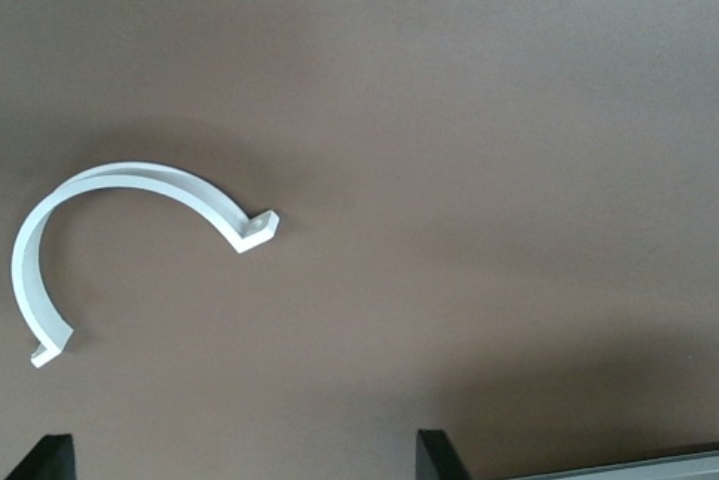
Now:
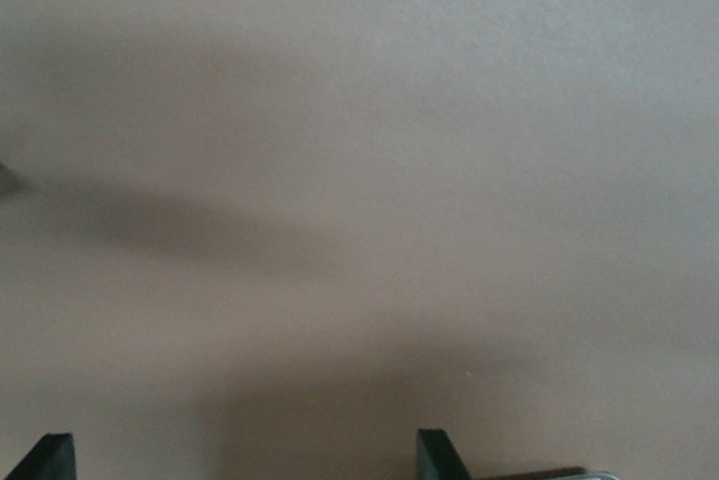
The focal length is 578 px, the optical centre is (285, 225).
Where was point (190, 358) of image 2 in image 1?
[435, 356]
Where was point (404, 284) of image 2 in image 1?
[635, 284]
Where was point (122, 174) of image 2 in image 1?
[385, 210]
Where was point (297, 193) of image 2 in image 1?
[542, 214]
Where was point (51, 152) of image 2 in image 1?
[323, 196]
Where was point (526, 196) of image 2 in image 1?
out of view
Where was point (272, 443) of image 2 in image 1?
[502, 421]
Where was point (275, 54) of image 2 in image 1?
[530, 96]
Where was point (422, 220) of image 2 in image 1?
[657, 228]
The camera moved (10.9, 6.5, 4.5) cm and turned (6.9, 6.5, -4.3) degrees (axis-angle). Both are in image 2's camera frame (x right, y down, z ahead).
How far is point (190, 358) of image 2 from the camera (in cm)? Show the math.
In image 1: (435, 356)
Lens distortion: small
Corrected for the turn = (435, 356) rotated by (-6.9, -6.5, 4.3) degrees = (358, 437)
Disparity in x = 358 - 190 = 168 px
Pixels from centre = 358 - 285 = 73 px
Depth = (focal length · move right - pixels from centre · move ahead) / disparity = (578 · 10.9 - 73 · 4.5) / 168 = (6300.2 - 328.5) / 168 = 5971.7 / 168 = 35.5 cm
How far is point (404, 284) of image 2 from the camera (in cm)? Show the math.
In image 1: (635, 284)
Lens distortion: small
Corrected for the turn = (635, 284) rotated by (-6.9, -6.5, 4.3) degrees = (550, 373)
Disparity in x = 550 - 404 = 146 px
Pixels from centre = 550 - 285 = 265 px
Depth = (focal length · move right - pixels from centre · move ahead) / disparity = (578 · 10.9 - 265 · 4.5) / 146 = (6300.2 - 1192.5) / 146 = 5107.7 / 146 = 35.0 cm
